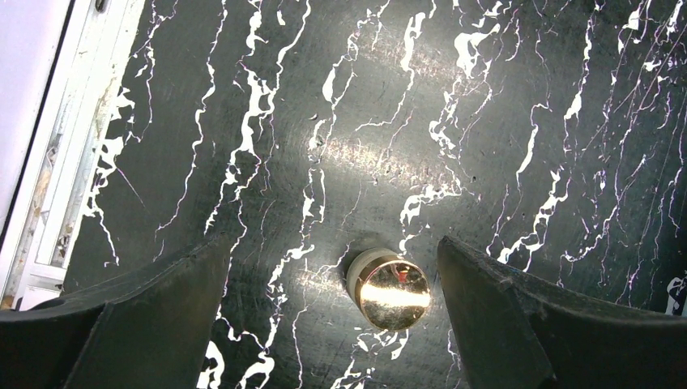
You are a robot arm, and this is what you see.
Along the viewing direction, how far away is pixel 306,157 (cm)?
28.7cm.
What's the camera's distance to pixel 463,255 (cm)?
11.8cm.
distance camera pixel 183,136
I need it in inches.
10.5in.
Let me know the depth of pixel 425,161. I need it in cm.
30.8cm.
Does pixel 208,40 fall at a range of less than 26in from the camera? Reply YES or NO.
YES.
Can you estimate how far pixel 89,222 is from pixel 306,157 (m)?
0.170m.
